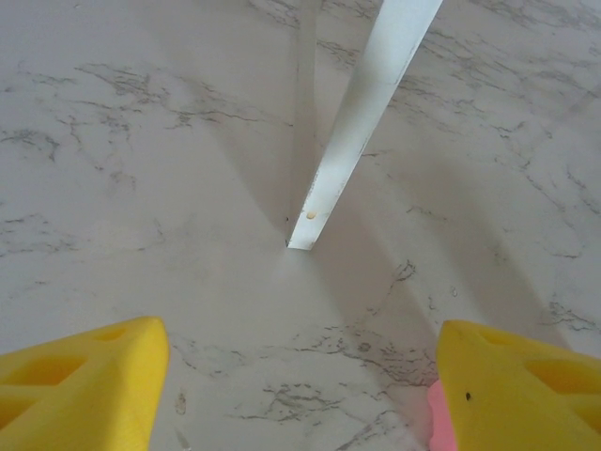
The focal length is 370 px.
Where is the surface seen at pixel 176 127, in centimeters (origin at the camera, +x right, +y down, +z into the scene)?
(-6.5, -5.1, 19.3)

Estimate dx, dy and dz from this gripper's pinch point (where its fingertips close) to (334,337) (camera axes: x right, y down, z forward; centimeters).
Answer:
(1.5, 2.0, 6.7)

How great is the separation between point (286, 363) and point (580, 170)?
0.780ft

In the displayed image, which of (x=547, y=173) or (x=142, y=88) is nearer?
(x=142, y=88)

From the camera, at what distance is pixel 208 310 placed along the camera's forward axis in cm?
15.6

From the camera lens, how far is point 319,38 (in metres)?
0.25

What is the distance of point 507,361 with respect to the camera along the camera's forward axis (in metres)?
0.07

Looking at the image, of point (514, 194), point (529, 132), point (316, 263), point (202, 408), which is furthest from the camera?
point (529, 132)

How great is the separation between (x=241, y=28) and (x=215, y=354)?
0.661 ft

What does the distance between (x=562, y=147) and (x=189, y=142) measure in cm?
25.0

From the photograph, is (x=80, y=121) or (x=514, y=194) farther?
(x=514, y=194)

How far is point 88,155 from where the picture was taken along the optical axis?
0.18 metres

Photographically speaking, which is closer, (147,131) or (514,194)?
(147,131)

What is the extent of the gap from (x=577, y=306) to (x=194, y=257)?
0.20 m

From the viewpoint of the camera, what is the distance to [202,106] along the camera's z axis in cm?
20.3

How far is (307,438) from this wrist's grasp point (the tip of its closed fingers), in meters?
0.07

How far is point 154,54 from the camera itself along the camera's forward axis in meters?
0.21

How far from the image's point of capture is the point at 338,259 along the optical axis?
0.588 feet

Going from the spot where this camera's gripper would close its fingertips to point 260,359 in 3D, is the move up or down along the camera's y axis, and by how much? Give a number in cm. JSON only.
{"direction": "down", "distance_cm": 2.6}

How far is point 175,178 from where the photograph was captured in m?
0.18

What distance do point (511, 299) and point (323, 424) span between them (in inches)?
4.63

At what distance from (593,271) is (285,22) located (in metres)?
0.25

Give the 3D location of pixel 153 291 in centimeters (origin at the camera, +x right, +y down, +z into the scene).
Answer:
(-6.1, 2.9, 15.4)

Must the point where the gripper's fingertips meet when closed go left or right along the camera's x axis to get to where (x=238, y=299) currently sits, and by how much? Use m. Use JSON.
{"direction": "left", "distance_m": 0.027}

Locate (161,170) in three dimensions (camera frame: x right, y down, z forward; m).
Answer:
(-0.068, -0.026, 0.180)

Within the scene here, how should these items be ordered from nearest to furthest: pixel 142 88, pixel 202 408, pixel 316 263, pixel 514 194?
pixel 202 408
pixel 316 263
pixel 142 88
pixel 514 194

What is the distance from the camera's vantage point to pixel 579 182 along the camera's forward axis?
242mm
